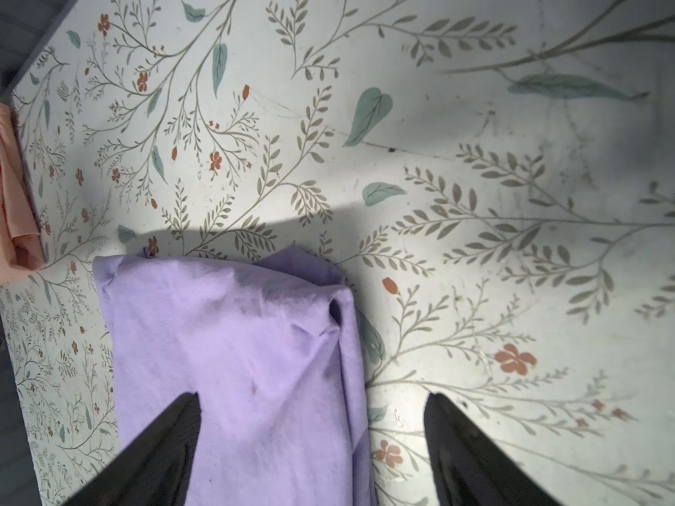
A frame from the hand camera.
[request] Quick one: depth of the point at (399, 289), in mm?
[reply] 159 mm or so.
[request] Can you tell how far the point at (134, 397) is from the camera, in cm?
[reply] Depth: 23.9 cm.
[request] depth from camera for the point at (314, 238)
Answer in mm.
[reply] 177 mm, roughly.
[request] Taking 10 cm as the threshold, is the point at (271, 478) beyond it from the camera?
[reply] yes
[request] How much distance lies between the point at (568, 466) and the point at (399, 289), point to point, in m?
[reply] They're about 0.101 m apart.
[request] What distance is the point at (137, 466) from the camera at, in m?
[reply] 0.062 m from the camera.
